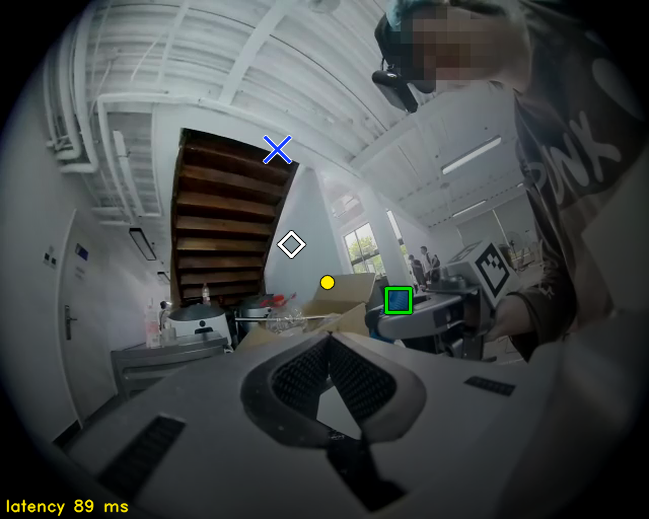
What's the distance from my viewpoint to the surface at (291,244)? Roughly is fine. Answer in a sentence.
The camera is 6 feet from the surface at (291,244).
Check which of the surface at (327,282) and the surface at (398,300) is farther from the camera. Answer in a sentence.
The surface at (327,282) is more distant.
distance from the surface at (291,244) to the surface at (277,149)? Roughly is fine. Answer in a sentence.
It comes to 4 feet.
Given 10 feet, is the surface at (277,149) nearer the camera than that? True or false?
true
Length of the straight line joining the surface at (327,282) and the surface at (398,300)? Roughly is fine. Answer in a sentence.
That's roughly 4 feet.
